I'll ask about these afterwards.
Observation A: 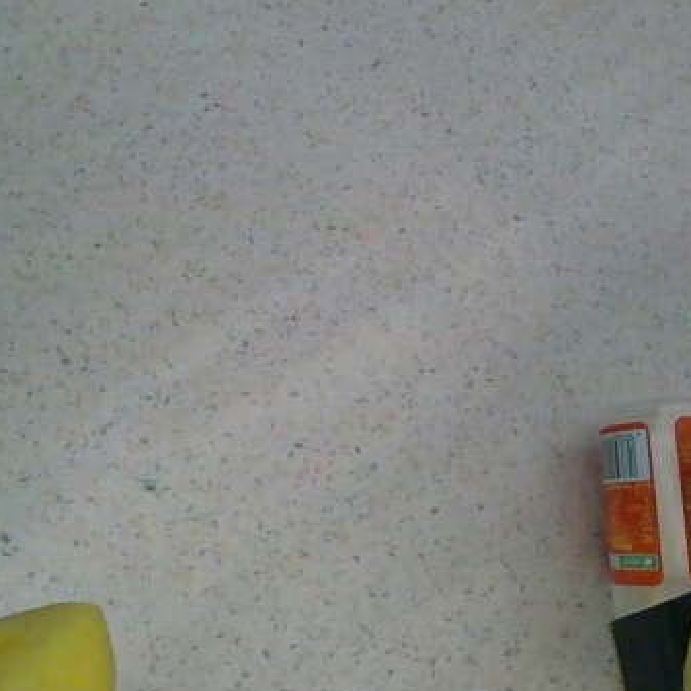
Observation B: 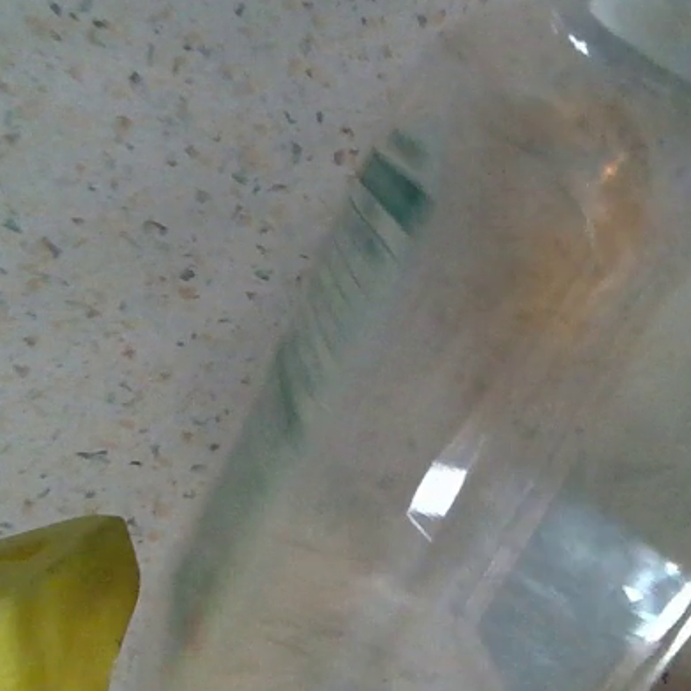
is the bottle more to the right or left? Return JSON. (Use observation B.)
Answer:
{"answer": "right"}
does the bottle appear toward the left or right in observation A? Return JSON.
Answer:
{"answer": "right"}
